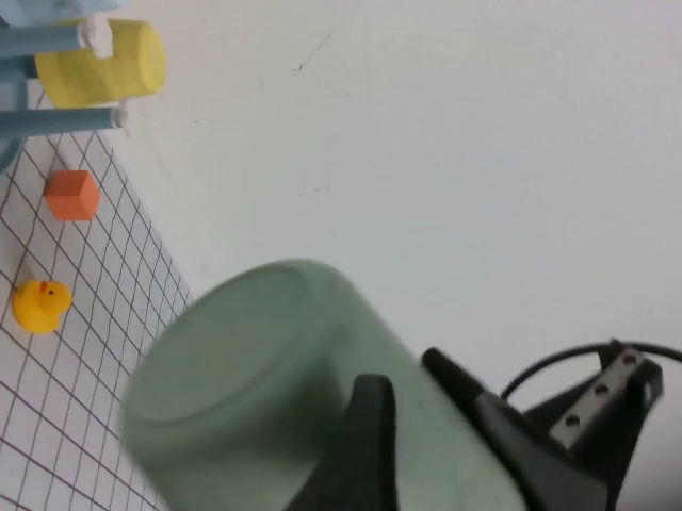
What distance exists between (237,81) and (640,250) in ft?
1.907

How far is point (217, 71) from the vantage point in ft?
2.305

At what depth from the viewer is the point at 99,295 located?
28.24 inches

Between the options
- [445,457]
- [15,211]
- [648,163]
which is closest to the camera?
[445,457]

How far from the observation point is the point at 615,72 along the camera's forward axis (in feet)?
2.253

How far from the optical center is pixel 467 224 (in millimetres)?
860

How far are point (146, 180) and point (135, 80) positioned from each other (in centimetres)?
30.0

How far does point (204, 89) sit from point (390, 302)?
1.411 feet

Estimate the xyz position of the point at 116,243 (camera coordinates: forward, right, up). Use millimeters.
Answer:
(770, -270, 23)

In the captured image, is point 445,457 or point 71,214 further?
point 71,214

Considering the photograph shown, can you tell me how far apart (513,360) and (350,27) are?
65.2 centimetres

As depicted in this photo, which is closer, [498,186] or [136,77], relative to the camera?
[136,77]

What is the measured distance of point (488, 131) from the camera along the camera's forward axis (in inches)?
29.44

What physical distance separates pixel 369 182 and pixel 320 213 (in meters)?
0.084

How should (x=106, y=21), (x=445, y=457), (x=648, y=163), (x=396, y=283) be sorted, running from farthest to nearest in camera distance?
(x=396, y=283) → (x=648, y=163) → (x=106, y=21) → (x=445, y=457)

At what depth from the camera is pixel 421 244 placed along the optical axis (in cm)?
89.1

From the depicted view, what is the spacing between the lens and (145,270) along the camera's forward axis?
857 millimetres

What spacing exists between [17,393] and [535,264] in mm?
662

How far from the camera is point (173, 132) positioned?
2.547 feet

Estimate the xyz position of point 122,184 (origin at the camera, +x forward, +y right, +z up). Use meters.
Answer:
(0.794, -0.272, 0.095)

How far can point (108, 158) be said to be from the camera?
76.1 centimetres

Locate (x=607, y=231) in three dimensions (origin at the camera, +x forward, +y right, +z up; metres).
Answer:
(0.865, 0.348, 0.041)

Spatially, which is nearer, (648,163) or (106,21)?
(106,21)
